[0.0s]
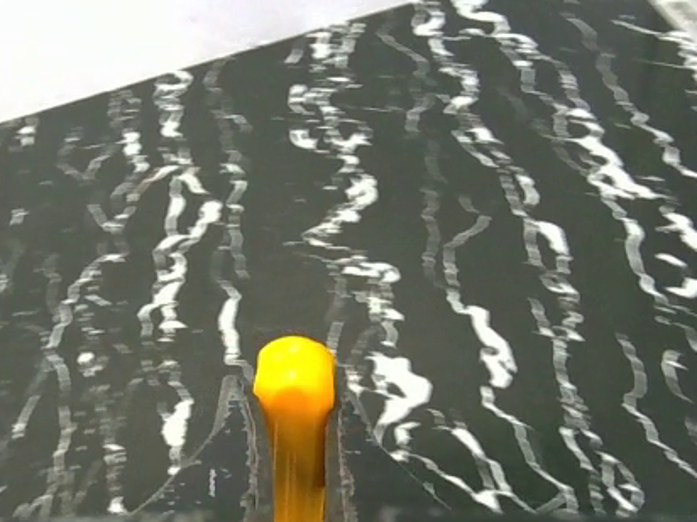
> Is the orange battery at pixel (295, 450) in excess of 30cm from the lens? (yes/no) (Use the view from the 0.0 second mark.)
No.
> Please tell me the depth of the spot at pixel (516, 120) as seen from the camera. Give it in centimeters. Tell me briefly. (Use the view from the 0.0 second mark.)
Close to 46.6cm.
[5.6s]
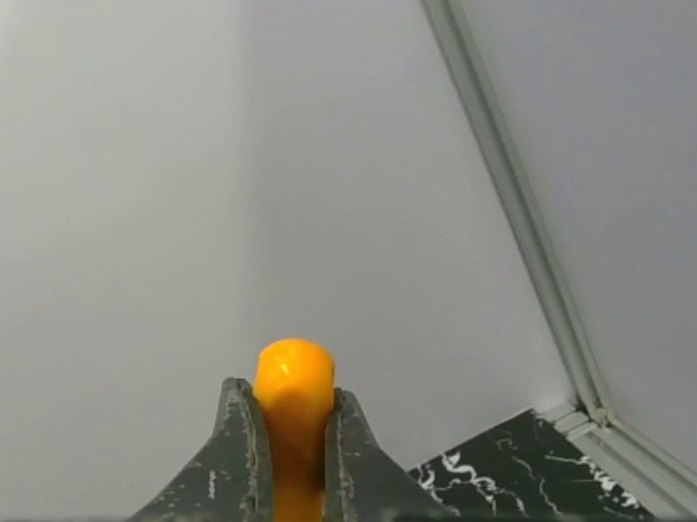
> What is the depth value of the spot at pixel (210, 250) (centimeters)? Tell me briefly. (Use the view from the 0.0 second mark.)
Somewhere near 43.8cm.
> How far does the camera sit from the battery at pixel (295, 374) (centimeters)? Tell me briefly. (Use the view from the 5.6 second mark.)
Its depth is about 11.6cm.
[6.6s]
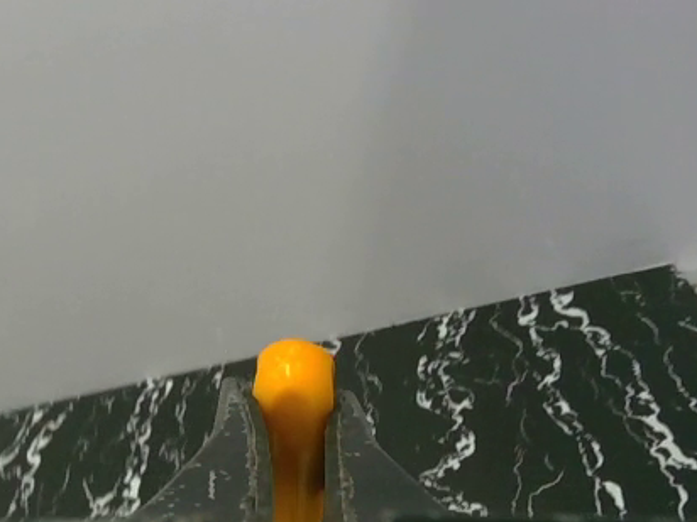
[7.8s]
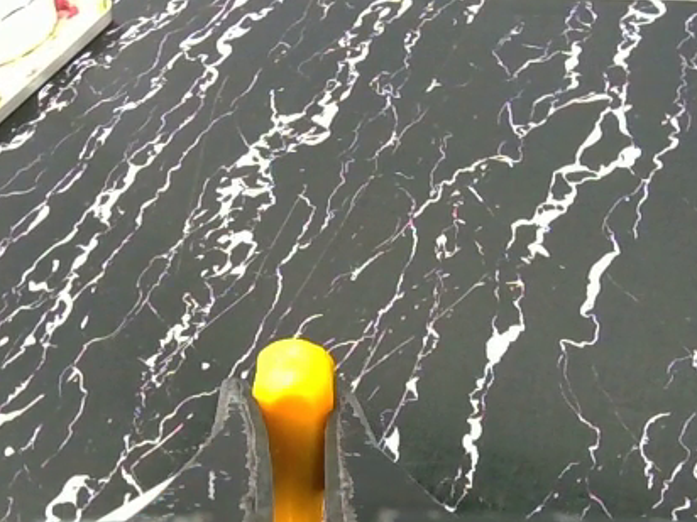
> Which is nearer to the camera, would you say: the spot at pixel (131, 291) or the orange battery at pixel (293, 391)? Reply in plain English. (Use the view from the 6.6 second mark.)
The orange battery at pixel (293, 391), by the look of it.
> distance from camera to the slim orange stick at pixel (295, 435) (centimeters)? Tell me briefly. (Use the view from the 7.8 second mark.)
It's roughly 12.1cm from the lens.
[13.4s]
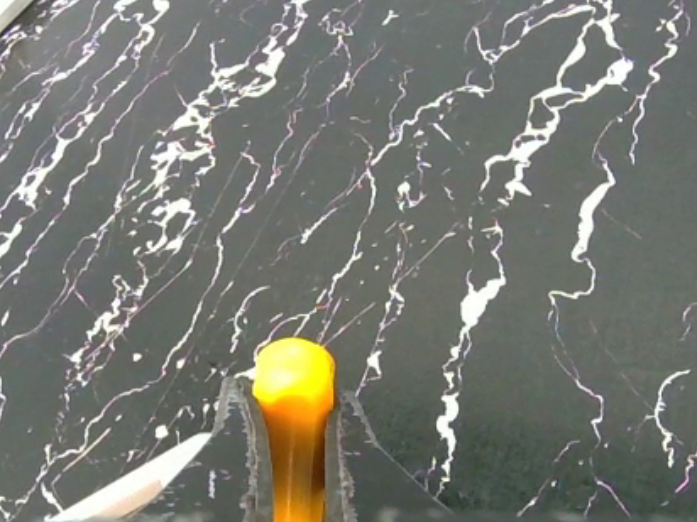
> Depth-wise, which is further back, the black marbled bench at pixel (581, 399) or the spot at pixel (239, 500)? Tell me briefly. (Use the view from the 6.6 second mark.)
The black marbled bench at pixel (581, 399) is further away.
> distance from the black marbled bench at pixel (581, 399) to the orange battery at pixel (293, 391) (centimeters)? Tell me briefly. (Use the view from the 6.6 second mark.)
~51.8cm
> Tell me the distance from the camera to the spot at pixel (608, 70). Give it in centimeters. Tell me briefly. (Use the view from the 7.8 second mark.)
It's 49.5cm away.
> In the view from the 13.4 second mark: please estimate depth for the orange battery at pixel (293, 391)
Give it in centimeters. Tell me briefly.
11.9cm or so.
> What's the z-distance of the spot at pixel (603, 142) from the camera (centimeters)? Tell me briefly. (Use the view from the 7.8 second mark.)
44.6cm from the camera.
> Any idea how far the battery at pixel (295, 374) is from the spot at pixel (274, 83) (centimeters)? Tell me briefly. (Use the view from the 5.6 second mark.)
Somewhere around 60.3cm.
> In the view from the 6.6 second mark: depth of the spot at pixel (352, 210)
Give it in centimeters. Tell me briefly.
Somewhere near 68.2cm.
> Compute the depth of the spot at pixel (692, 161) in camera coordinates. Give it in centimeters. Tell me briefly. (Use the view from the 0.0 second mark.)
That's 41.7cm.
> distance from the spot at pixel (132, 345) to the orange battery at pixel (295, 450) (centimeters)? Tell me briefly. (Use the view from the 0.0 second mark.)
It's about 30.2cm.
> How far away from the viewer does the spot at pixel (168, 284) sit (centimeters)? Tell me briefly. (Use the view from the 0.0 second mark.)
It's 42.5cm away.
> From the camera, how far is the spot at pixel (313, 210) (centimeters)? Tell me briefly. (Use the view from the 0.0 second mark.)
The spot at pixel (313, 210) sits about 44.6cm away.
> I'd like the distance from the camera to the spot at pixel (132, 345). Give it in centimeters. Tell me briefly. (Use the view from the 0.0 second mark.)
39.8cm from the camera.
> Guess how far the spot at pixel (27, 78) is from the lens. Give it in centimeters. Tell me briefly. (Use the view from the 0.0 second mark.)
Roughly 56.4cm from the viewpoint.
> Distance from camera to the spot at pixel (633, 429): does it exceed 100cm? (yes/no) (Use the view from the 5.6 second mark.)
No.
